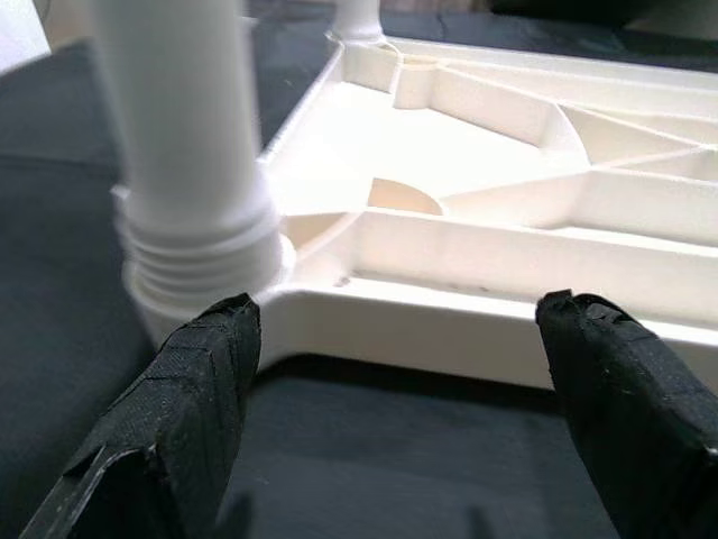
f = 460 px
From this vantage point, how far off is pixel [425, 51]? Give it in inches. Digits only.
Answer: 14.5
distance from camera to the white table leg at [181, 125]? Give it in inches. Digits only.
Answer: 4.2
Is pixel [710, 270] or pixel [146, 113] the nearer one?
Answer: pixel [146, 113]
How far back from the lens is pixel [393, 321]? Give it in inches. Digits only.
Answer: 5.8
